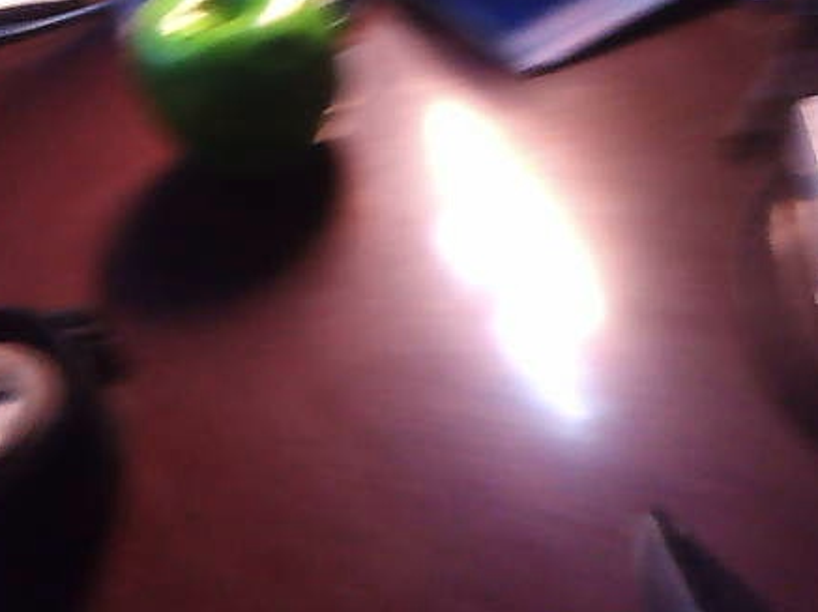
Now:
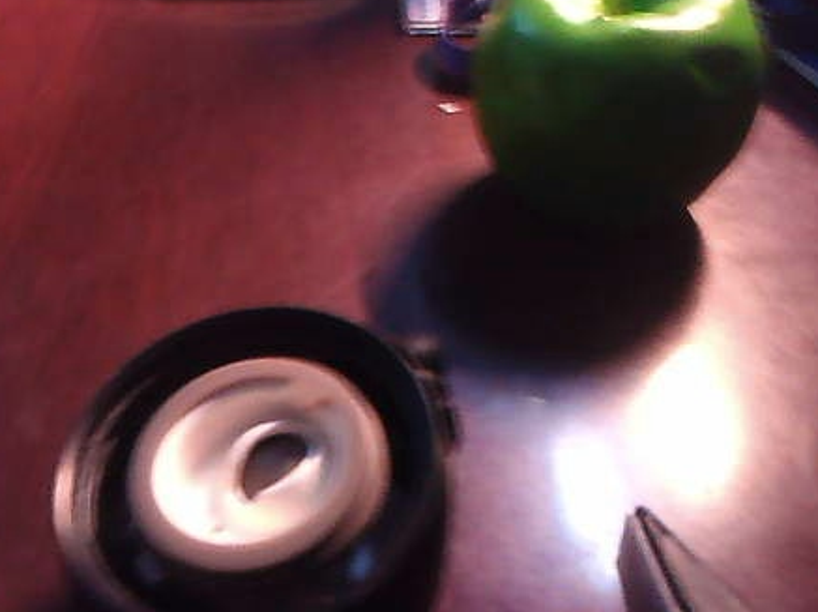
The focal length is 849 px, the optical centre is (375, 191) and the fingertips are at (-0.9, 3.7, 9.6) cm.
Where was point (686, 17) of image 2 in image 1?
[255, 21]
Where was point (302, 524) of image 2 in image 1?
out of view
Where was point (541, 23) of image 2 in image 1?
[153, 48]
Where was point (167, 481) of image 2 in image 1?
out of view
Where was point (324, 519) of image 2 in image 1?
[9, 436]
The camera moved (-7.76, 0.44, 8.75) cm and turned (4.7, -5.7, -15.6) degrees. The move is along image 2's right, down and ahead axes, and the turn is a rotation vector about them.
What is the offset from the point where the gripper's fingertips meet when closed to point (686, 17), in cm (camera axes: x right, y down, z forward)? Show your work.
In image 1: (255, 21)
Lens distortion: small
Without the rotation = (255, 21) rotated by (-4.7, 5.7, 15.6) degrees = (380, 78)
Parallax in x = 380 - 686 = -306 px
Pixels from centre = 380 - 375 = 5 px
Depth = (focal length * move right - pixels from centre * move ahead) / parallax = (849 * (-7.76) - 5 * 8.75) / (-306) = (-6588.24 - 43.75) / (-306) = -6631.99 / (-306) = 21.7 cm
Right of the camera = (x - centre x) * depth / focal length = (686 - 375) * 21.7 / 849 = 7.9 cm
Down from the camera = (y - centre y) * depth / focal length = (17 - 191) * 21.7 / 849 = -4.4 cm
Offset = (right, down, depth) - fingertips = (7.9, -4.4, 21.7) - (-0.9, 3.7, 9.6) = (8.8, -8.1, 12.1) cm
If I closed now, would that point be between the fingertips? no
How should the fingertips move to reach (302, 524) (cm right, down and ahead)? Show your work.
In image 1: out of view, so can't triangulate
Depth by eye ≈ 12.8 cm
Right of the camera = (x - centre x) * depth / focal length = (302 - 375) * 12.8 / 849 = -1.1 cm
Down from the camera = (y - centre y) * depth / focal length = (524 - 191) * 12.8 / 849 = 5.0 cm
Offset = (right, down, depth) - fingertips = (-1.1, 5.0, 12.8) - (-0.9, 3.7, 9.6) = (-0.2, 1.3, 3.2) cm
If I closed now, would that point be between the fingertips? no
